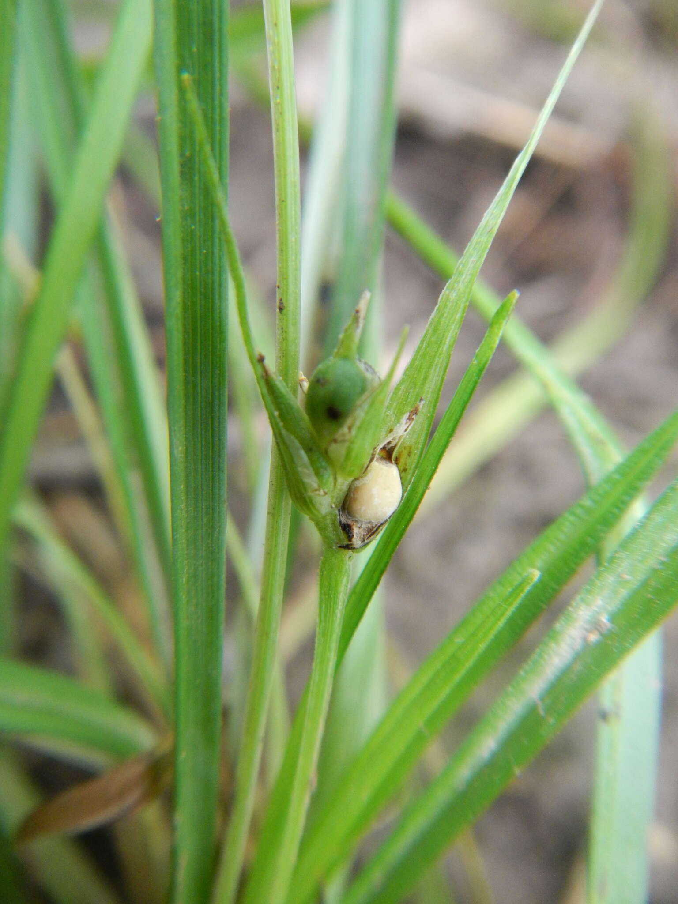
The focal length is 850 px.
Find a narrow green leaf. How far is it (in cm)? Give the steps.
Pixel: (425, 474)
Edges: (341, 647), (514, 295)
Span in pixels = sqrt((514 - 341)^2 + (647 - 295)^2) = 392 px
Real span ≈ 1.8 cm
Distance from the camera = focal length * real span / span in pixels = 850 * 1.8 / 392 = 3.9 cm
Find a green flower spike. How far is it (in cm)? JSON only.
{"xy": [338, 440], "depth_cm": 3.3}
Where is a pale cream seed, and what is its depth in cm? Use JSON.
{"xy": [374, 493], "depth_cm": 3.4}
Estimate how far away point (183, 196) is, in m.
0.037
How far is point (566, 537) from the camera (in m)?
0.046
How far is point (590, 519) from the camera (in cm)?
4.5
